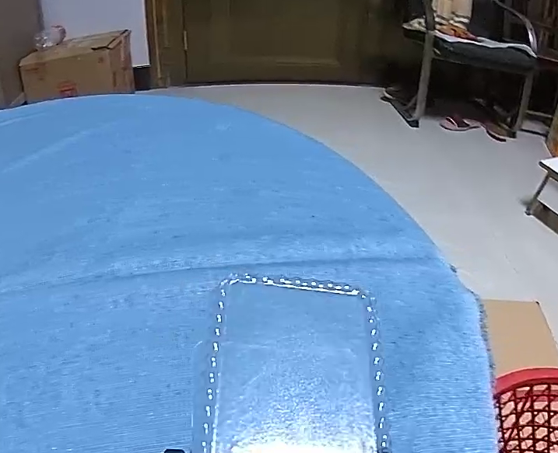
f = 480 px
Along the camera's viewing axis, pixel (78,384) is 0.2 m out.
From where the picture was taken, pixel (392,35) is about 2.5 m away.
The distance from the camera to pixel (256,206) comes out to 0.4 m.
The estimated depth of pixel (240,54) from the camera is 2.5 m.
The actual distance between pixel (392,35) and pixel (349,189) is close to 2.4 m.
Pixel (349,189) has a depth from the camera of 0.4 m.
The actual distance between pixel (256,206) and pixel (485,137) is close to 2.1 m.
